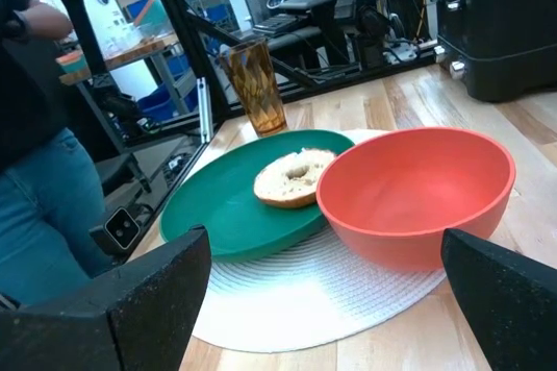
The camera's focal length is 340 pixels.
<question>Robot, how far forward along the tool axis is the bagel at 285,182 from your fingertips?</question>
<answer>Approximately 0.284 meters.</answer>
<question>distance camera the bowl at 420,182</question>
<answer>Approximately 0.332 meters.</answer>
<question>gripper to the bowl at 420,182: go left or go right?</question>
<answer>Right.</answer>
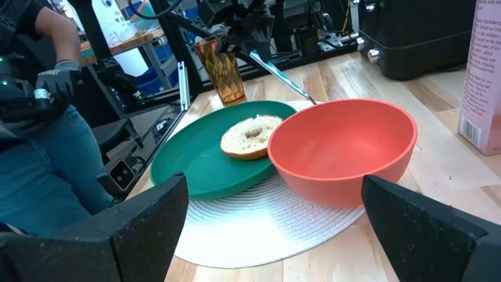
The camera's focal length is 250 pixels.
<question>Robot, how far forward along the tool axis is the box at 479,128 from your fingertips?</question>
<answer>Approximately 0.165 meters.</answer>
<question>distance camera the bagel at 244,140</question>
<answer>Approximately 0.405 meters.</answer>
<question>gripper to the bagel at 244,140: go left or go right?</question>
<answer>Left.</answer>
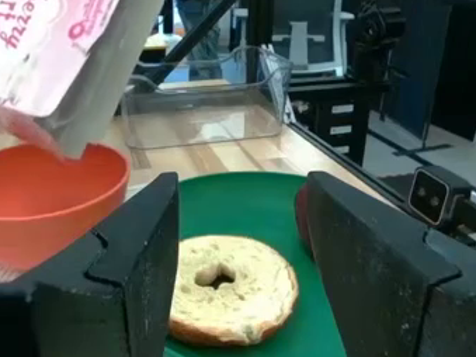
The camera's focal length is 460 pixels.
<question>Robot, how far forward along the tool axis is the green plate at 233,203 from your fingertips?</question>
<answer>Approximately 0.296 meters.</answer>
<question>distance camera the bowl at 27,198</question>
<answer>Approximately 0.431 meters.</answer>
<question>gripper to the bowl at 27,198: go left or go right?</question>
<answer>Left.</answer>
